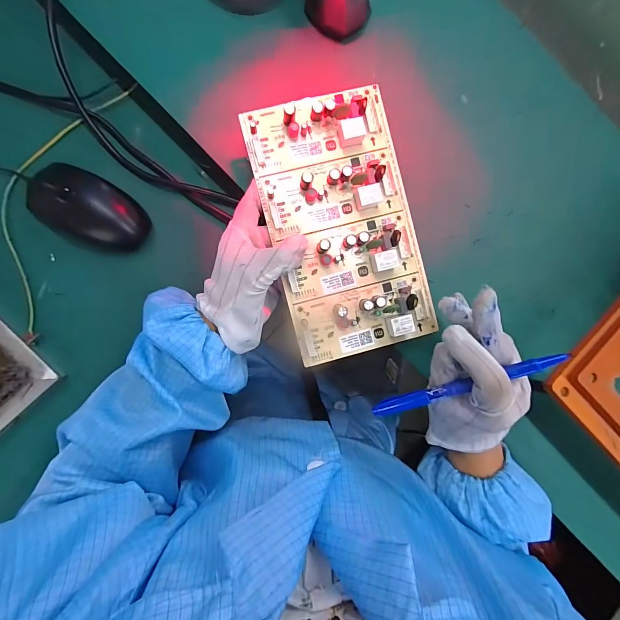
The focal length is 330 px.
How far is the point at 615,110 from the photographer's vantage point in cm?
38.0

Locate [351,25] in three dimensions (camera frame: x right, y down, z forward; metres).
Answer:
(0.041, -0.277, 0.323)

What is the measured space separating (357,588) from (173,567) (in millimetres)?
102

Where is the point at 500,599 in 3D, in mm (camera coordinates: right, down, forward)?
(106, 161, 184)

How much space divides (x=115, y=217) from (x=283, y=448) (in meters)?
0.27

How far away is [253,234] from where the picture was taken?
0.909 feet

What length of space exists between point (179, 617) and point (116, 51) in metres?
0.43

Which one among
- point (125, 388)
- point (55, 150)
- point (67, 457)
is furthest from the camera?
point (55, 150)

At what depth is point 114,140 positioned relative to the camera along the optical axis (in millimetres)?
336

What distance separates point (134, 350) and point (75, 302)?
0.361 feet

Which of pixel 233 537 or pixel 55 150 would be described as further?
pixel 55 150

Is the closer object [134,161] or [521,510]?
[521,510]

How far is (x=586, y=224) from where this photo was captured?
0.34 meters

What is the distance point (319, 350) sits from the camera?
287mm

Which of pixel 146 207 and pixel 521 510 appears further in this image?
pixel 146 207

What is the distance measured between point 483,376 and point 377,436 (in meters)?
0.36

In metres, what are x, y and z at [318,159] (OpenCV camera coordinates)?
(0.008, -0.131, 0.287)

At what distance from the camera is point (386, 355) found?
1.879 feet

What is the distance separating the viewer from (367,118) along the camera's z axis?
11.25 inches

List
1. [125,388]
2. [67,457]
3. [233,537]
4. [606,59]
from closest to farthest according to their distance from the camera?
[233,537], [67,457], [125,388], [606,59]

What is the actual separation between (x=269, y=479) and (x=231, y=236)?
0.18 m

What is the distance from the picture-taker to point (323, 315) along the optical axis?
0.29m

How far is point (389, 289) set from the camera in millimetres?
293
